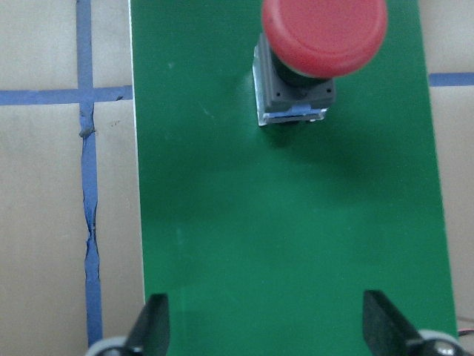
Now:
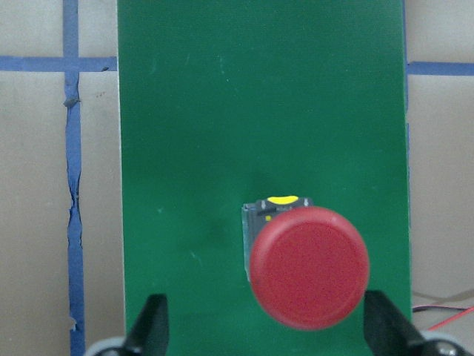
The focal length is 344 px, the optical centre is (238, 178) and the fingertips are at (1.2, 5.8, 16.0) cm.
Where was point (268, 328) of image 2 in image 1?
out of view
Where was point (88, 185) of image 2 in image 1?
[105, 215]
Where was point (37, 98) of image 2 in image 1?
[53, 130]
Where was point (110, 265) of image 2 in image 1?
[130, 299]
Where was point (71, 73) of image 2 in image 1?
[86, 104]
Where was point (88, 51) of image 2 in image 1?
[102, 81]
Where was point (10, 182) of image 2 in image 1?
[27, 216]
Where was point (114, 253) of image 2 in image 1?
[133, 286]
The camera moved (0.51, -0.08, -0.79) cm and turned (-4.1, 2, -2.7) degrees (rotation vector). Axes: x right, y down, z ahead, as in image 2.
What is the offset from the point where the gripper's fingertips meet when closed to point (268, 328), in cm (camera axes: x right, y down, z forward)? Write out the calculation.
In image 1: out of view, so can't triangulate
Depth ~ 17.8 cm
Right of the camera = (x - centre x) * depth / focal length = (268 - 238) * 17.8 / 344 = 1.6 cm
Down from the camera = (y - centre y) * depth / focal length = (328 - 178) * 17.8 / 344 = 7.8 cm
Offset = (right, down, depth) - fingertips = (1.6, 7.8, 17.8) - (1.2, 5.8, 16.0) = (0.4, 2.0, 1.8) cm
Between the fingers? no
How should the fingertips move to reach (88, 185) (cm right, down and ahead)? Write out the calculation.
In image 1: (105, 215)
Lens distortion: small
Without the rotation = (105, 215) rotated by (4.1, -2, 2.7) degrees = (91, 184)
Parallax in x = 91 - 88 = 3 px, too small to triangulate
Depth ~ 23.9 cm
Right of the camera = (x - centre x) * depth / focal length = (88 - 238) * 23.9 / 344 = -10.4 cm
Down from the camera = (y - centre y) * depth / focal length = (185 - 178) * 23.9 / 344 = 0.5 cm
Offset = (right, down, depth) - fingertips = (-10.4, 0.5, 23.9) - (1.2, 5.8, 16.0) = (-11.6, -5.3, 7.9) cm
Between the fingers? no
